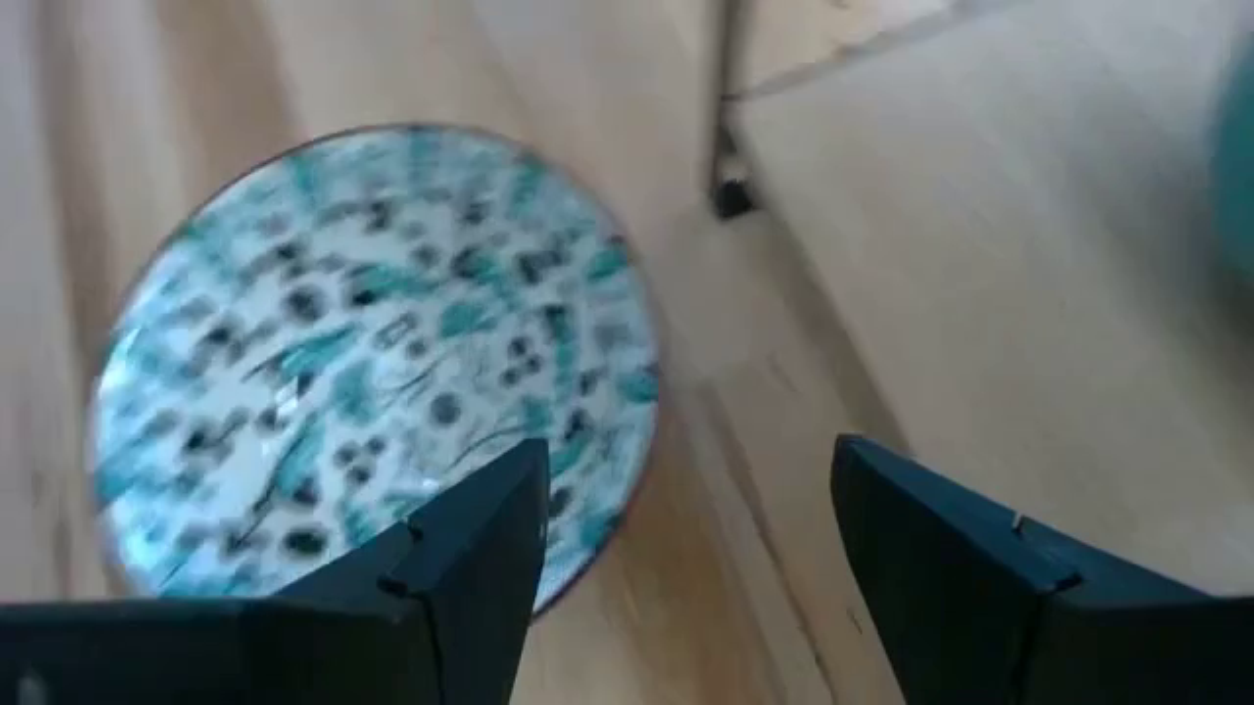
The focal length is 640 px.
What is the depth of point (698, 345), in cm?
19.2
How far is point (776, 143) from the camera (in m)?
0.160
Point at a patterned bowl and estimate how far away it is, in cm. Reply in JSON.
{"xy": [385, 320], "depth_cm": 18.2}
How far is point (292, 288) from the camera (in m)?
0.167
